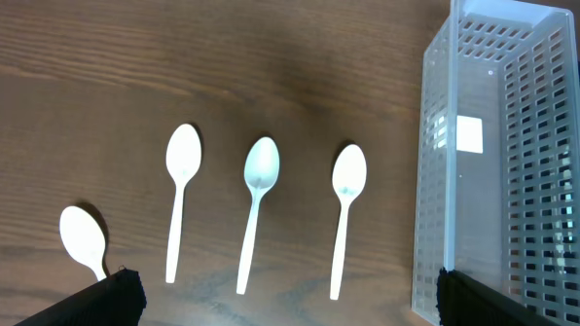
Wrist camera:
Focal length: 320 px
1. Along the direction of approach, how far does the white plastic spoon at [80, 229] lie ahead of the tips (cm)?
Approximately 19.2 cm.
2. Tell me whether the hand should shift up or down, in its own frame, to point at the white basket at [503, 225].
For pointing at the white basket at [503, 225], the required vertical shift in the end effector's frame is down.
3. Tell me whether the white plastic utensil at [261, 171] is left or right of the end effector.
Easy: left.
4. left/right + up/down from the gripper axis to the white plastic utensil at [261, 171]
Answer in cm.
To line the gripper up with the white plastic utensil at [261, 171] in its own frame, it should move 2.7 cm to the left and 7.6 cm down.
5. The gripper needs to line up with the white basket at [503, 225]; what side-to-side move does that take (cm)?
Roughly 24.8 cm to the right for the white basket at [503, 225].
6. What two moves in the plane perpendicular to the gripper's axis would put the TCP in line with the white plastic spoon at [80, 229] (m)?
To line the gripper up with the white plastic spoon at [80, 229] in its own frame, it should move 0.211 m to the left and 0.118 m down.
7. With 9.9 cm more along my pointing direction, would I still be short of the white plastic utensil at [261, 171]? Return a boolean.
true
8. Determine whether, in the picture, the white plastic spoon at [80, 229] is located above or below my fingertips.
The white plastic spoon at [80, 229] appears above the fingertips in the picture.
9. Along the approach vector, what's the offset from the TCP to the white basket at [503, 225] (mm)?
227 mm ahead.
